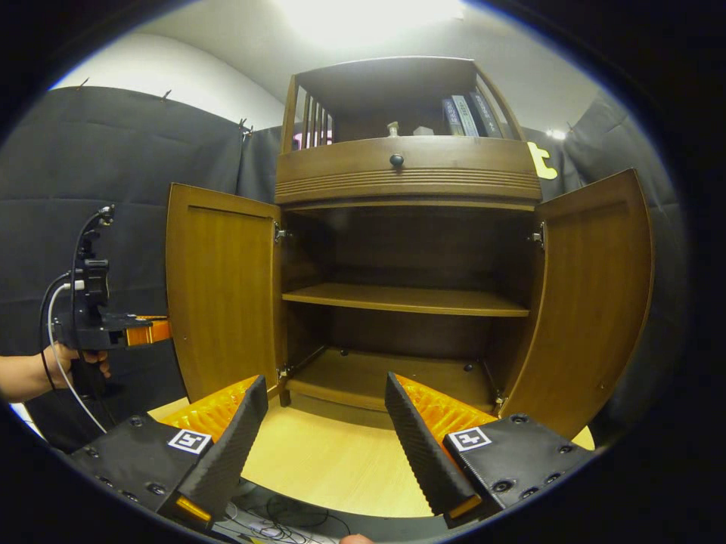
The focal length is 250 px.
[request] What's the depth to pixel <322, 451>? In cm, please. Leave out the unit.
[reply] 41.0
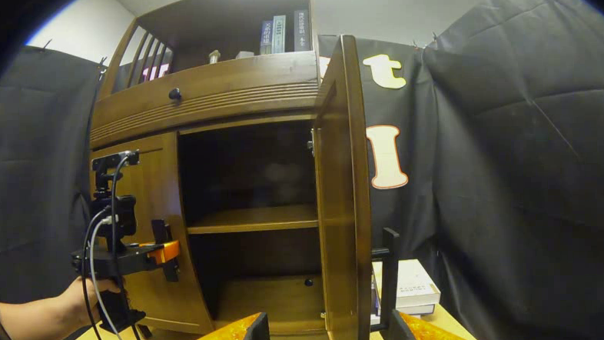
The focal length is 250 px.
[request] What's the depth to pixel <403, 35>? In cm, please. Leave out the unit.
[reply] 119.2
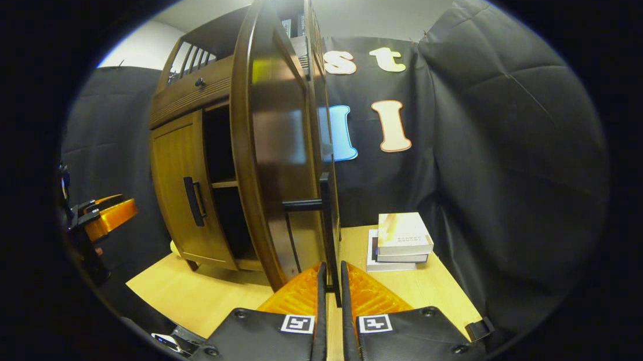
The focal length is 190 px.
[request] What's the depth to pixel <336, 135>? In cm, please. Leave out the unit.
[reply] 80.2
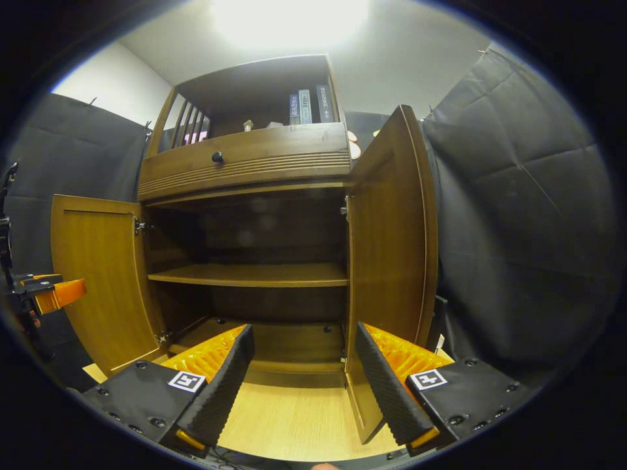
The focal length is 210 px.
[request] What's the depth to pixel <326, 279>? In cm, please. Leave out the unit.
[reply] 42.6
